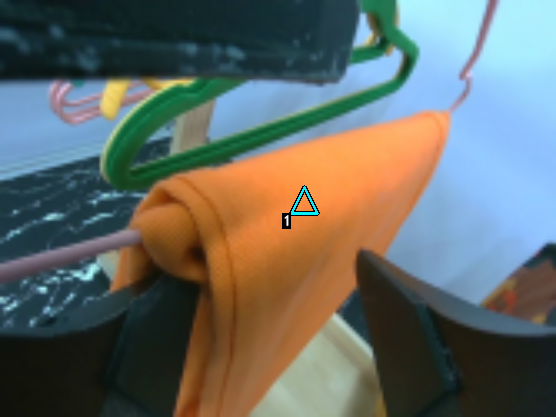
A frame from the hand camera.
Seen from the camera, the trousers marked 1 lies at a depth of 0.13 m.
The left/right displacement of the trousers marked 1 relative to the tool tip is 0.01 m right.
